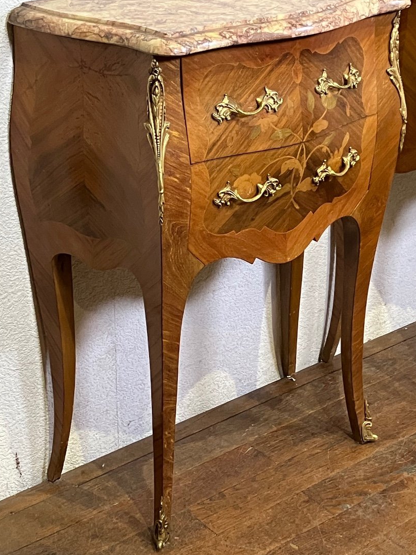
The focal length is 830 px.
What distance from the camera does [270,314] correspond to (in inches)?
71.2

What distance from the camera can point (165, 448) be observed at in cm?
131

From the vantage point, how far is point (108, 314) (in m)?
1.53

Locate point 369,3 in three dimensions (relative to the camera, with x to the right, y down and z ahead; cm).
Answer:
(24, -41, 123)

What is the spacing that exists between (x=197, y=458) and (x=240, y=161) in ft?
2.25

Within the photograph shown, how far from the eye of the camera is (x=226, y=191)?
115 cm

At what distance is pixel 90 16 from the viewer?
114cm

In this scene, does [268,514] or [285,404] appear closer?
[268,514]

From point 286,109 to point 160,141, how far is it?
0.21 m

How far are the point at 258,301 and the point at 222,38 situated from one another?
2.61 feet

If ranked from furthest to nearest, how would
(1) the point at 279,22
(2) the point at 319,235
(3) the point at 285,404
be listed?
1. (3) the point at 285,404
2. (2) the point at 319,235
3. (1) the point at 279,22

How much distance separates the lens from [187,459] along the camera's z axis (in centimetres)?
160

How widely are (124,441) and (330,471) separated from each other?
0.41 meters

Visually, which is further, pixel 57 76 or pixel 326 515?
pixel 326 515

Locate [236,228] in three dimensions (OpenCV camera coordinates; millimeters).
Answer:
(42, -71, 1200)

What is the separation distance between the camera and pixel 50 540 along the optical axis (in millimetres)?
1398

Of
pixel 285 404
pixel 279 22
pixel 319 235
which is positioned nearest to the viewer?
pixel 279 22

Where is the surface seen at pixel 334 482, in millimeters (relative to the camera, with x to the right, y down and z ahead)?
(234, 378, 1530)

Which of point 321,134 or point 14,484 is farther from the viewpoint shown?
point 14,484

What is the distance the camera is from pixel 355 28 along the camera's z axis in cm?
123

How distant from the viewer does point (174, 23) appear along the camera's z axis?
1084mm

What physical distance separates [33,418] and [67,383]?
0.36ft

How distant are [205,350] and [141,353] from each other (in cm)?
16
